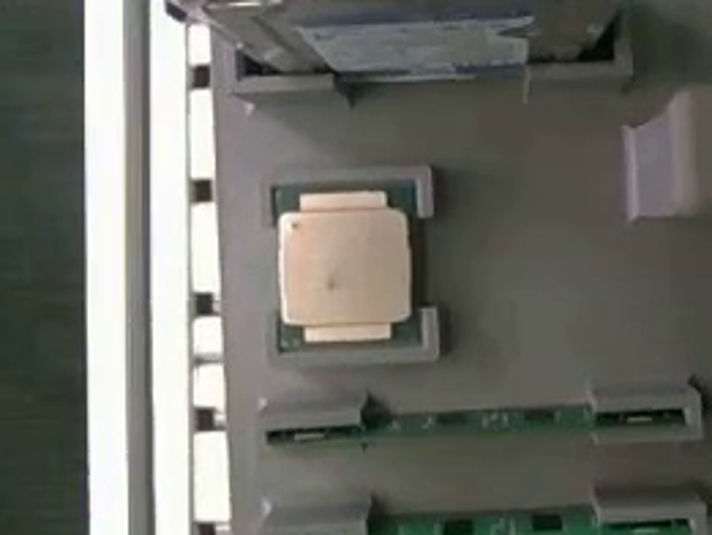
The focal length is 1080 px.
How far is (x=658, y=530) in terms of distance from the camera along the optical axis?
0.346 metres

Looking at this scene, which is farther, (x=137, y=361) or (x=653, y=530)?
(x=137, y=361)

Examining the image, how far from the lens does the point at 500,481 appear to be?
372 mm

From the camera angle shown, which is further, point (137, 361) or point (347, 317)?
point (137, 361)

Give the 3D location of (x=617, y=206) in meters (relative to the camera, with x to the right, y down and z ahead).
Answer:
(0.090, -0.021, 0.362)

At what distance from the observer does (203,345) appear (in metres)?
0.391

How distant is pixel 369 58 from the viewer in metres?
0.317

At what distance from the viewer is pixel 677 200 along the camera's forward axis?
0.754 ft

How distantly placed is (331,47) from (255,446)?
0.152 metres

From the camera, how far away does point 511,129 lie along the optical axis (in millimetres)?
366

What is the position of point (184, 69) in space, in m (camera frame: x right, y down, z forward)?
(-0.060, -0.070, 0.388)

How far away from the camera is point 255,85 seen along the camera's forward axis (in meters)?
0.338

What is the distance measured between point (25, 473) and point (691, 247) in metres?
1.070

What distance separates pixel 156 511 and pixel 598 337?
169mm

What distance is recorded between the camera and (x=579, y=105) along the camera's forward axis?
36.3cm

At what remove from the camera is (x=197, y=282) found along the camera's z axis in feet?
1.282

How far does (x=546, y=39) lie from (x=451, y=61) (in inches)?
1.61

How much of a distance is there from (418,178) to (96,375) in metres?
0.135

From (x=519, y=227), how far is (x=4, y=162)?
40.30 inches

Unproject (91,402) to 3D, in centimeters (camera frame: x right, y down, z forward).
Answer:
(-9.1, 4.7, 39.9)
